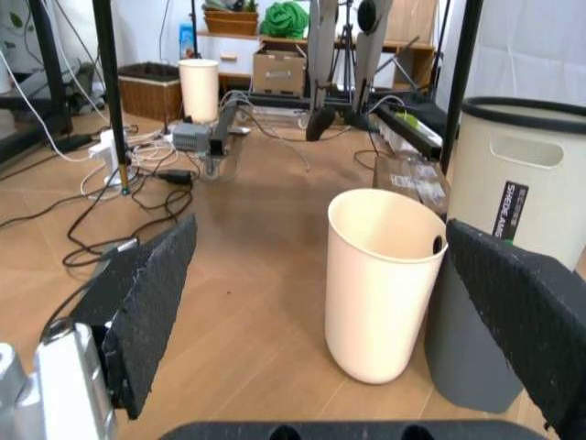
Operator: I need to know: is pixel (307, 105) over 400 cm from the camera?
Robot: No
